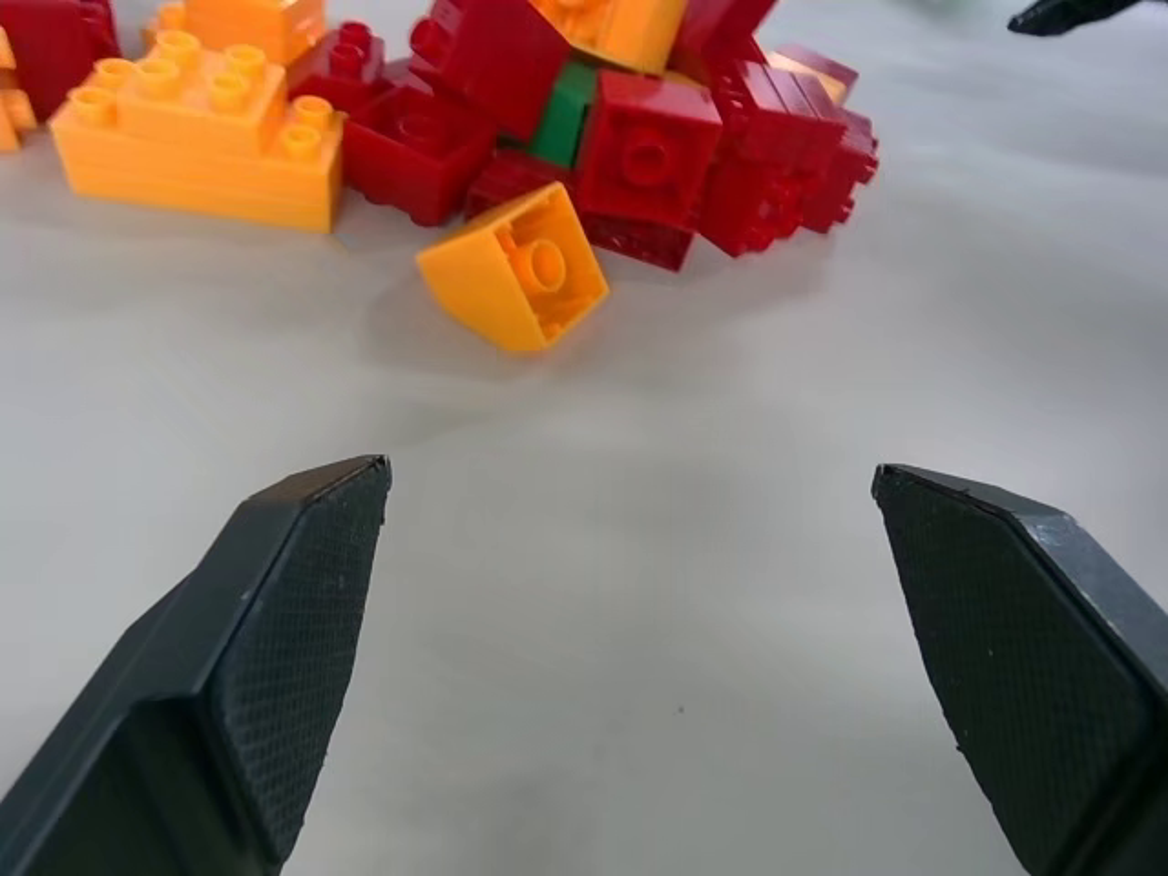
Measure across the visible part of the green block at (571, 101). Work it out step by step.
Physical size: about 2.7 cm
Opposite edges: (549, 159), (586, 66)
Apparent size = sqrt((586 - 549)^2 + (159 - 66)^2) = 100 px
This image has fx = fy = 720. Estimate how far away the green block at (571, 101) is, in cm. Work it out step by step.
Depth = focal length * physical size / apparent size = 720 * 2.7 / 100 = 19.4 cm
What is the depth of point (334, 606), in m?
0.08
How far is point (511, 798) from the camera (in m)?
0.12
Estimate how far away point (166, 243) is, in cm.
18.2
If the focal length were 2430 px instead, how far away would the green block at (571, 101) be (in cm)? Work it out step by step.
Depth = focal length * physical size / apparent size = 2430 * 2.7 / 100 = 65.6 cm
